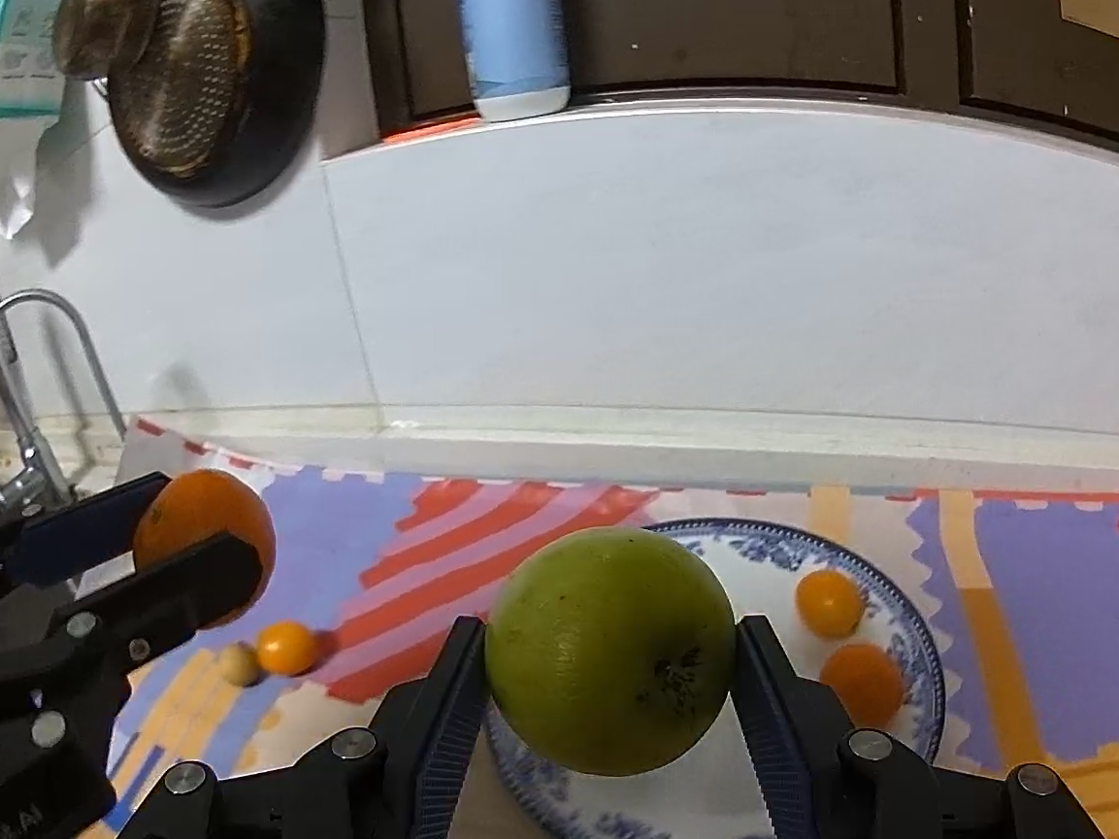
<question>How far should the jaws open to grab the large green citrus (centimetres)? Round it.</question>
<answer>approx. 5 cm</answer>
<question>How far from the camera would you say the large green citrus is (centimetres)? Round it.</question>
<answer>approx. 10 cm</answer>
